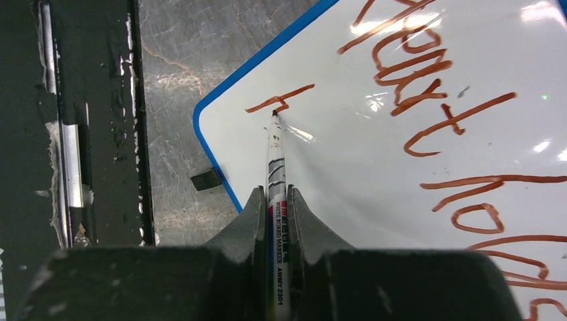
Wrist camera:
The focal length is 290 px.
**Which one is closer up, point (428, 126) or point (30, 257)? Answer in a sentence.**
Point (428, 126) is in front.

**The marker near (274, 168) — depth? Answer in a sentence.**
The camera is 14.7 cm from the marker near (274, 168).

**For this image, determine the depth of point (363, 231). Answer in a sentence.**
It's 18.0 cm away.

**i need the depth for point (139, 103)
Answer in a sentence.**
The camera is 24.7 cm from point (139, 103).

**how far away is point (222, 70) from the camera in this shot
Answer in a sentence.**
Its depth is about 25.0 cm.

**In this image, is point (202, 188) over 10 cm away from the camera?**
Yep.

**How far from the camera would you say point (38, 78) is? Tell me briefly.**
23.3 cm.

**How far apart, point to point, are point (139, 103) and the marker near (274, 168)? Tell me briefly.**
Approximately 16.4 cm.

